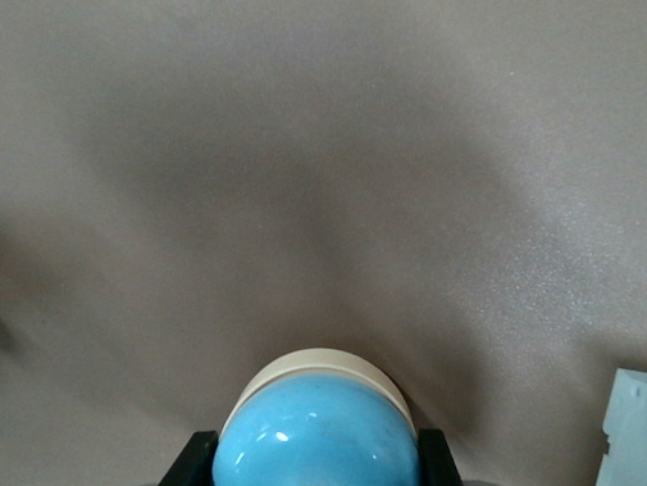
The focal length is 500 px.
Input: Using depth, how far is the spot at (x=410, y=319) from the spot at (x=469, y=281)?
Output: around 0.021 m
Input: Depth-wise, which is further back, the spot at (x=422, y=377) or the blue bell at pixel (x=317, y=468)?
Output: the spot at (x=422, y=377)
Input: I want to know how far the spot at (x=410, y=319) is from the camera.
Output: around 0.149 m
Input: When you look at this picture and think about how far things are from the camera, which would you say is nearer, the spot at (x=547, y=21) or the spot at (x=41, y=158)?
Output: the spot at (x=547, y=21)
